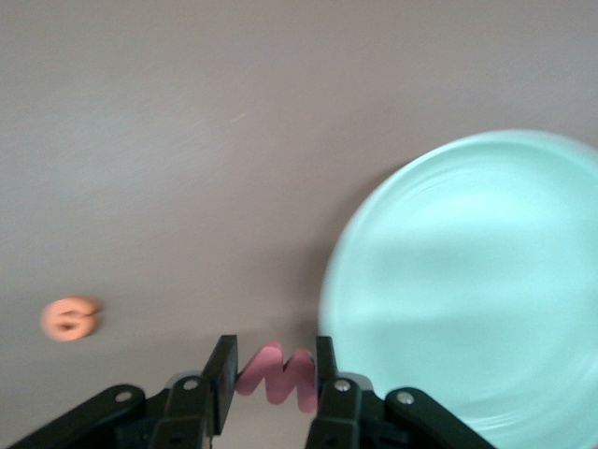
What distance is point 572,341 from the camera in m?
0.23

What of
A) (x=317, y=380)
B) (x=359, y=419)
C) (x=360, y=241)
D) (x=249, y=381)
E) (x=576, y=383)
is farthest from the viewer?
(x=576, y=383)

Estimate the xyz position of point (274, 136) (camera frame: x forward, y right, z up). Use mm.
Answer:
(217, -16, 54)

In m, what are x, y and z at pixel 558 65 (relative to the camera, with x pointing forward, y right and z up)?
(0.221, 0.158, 0.099)

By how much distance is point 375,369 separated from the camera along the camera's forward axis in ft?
0.72

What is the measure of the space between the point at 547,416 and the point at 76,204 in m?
0.32

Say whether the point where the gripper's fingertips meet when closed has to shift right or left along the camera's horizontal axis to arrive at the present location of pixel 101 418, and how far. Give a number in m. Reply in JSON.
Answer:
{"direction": "left", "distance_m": 0.045}

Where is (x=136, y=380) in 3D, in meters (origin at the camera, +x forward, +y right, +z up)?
(0.224, -0.103, -0.096)

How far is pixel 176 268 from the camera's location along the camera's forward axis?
0.22 meters

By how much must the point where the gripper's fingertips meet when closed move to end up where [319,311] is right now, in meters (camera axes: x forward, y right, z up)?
(0.061, 0.022, 0.006)

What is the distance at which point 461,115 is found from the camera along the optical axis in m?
0.22

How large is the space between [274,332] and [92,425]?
134 mm

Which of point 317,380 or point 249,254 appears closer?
point 317,380

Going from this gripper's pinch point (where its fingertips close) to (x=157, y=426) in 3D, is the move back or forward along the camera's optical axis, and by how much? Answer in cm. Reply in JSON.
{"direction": "back", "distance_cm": 7.2}

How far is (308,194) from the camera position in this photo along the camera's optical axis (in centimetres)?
22.0

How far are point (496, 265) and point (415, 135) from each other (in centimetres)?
9.4

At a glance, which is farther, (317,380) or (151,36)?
(151,36)

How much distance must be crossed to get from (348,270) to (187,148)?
4.70 inches

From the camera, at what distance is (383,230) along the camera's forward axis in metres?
0.21

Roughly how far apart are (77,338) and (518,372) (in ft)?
0.90

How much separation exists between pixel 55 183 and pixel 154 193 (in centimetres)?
5.9

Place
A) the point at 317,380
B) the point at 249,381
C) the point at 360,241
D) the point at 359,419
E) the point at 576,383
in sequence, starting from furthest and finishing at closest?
1. the point at 576,383
2. the point at 360,241
3. the point at 249,381
4. the point at 317,380
5. the point at 359,419

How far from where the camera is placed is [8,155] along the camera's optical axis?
0.21m

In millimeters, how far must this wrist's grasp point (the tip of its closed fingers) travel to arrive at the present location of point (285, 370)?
7

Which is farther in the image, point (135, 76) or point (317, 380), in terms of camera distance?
point (135, 76)

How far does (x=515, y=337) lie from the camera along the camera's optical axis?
0.740 ft

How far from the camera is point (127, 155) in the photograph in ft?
0.70
